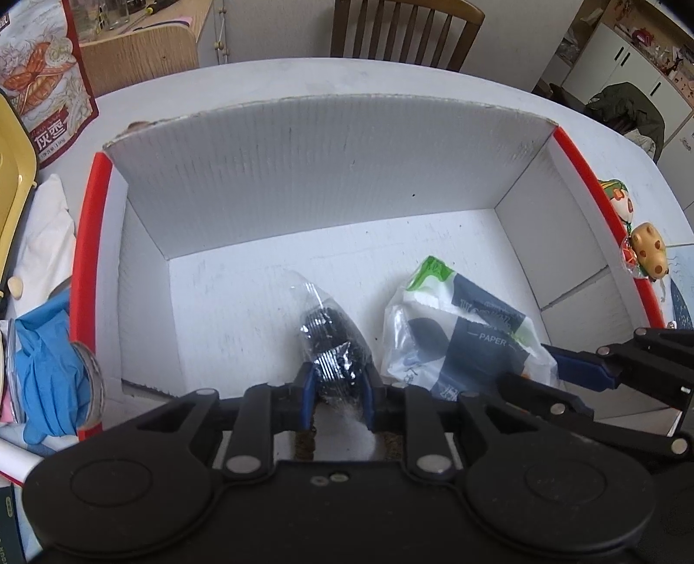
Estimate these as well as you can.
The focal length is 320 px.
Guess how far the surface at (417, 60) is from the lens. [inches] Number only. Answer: 32
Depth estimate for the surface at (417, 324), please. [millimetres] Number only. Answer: 168
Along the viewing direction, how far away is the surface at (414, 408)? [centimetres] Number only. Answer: 9
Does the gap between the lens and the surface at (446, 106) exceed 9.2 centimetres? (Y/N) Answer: Y
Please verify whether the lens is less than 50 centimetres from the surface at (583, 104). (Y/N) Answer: N
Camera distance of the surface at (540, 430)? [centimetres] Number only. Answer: 7
